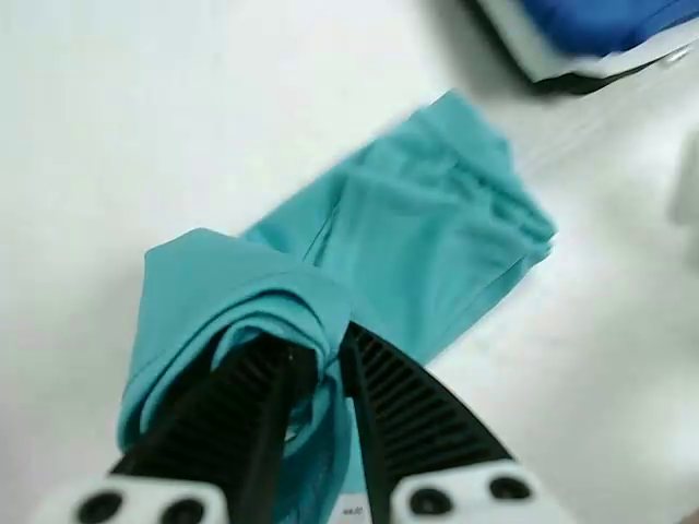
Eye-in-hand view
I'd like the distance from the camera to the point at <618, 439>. 26.5 cm
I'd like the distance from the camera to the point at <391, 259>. 26.1 cm
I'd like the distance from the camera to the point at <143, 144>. 29.5 cm
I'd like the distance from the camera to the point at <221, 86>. 29.5 cm
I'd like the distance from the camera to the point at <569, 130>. 28.0 cm
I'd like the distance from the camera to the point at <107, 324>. 28.7 cm
